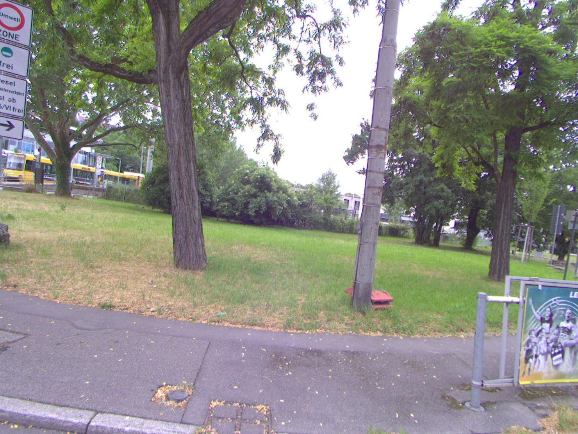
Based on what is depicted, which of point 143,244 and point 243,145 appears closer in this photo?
point 143,244

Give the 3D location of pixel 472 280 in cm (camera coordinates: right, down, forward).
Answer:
(509, 169, 1061)

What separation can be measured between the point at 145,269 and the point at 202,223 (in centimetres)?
127

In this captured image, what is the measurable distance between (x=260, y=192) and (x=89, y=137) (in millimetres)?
12158

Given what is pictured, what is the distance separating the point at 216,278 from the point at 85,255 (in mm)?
2616

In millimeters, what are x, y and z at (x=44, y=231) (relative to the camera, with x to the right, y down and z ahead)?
(-6320, 360, 9958)

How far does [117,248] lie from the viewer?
28.0 feet

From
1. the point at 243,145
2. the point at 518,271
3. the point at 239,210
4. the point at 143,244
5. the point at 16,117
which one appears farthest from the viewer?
the point at 243,145

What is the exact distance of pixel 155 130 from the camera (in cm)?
2303

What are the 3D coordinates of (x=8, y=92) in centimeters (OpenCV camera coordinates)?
(-440, -187, 613)

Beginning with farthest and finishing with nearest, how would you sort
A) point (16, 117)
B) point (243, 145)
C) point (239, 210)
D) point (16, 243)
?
point (243, 145) → point (239, 210) → point (16, 243) → point (16, 117)

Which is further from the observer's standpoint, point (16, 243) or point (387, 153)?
point (16, 243)

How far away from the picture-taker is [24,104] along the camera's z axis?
20.6 feet

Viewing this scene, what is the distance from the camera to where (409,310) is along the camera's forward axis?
601 cm

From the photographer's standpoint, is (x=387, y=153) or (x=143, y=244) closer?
(x=387, y=153)

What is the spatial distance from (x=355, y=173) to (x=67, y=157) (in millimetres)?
19624

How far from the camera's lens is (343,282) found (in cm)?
773

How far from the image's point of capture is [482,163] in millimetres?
11868

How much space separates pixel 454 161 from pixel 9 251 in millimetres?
12389

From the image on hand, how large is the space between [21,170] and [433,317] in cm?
4664

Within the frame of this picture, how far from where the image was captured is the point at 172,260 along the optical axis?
7.76 metres

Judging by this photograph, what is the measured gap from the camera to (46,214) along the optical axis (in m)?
13.1

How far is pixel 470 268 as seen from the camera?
1347 cm
